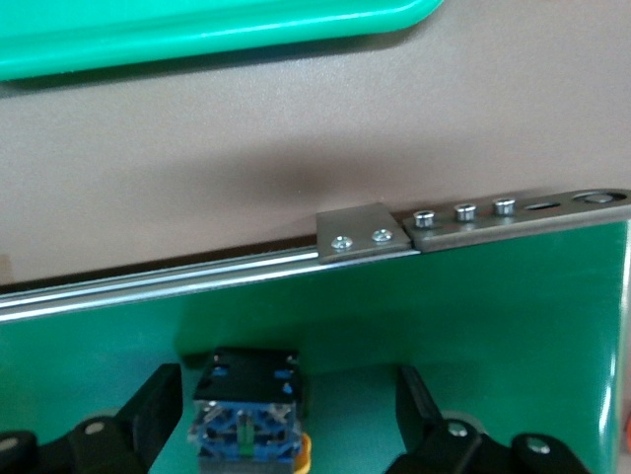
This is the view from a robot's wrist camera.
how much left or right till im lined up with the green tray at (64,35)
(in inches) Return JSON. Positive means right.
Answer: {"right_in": -4.0}
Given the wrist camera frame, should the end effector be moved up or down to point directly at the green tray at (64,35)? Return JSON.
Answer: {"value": "up"}
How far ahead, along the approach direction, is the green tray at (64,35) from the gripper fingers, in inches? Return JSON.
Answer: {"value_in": 0.8}
